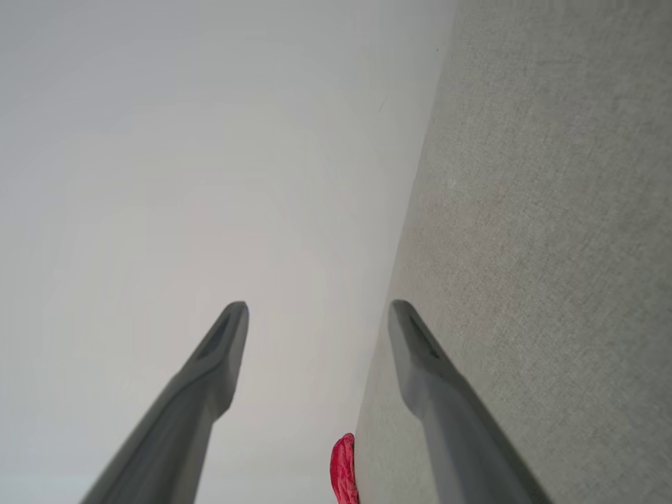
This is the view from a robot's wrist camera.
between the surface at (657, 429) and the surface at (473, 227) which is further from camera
The surface at (473, 227) is deeper.
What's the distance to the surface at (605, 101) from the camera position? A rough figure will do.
6 inches or so.
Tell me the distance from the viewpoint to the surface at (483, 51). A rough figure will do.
Somewhere near 10 inches.
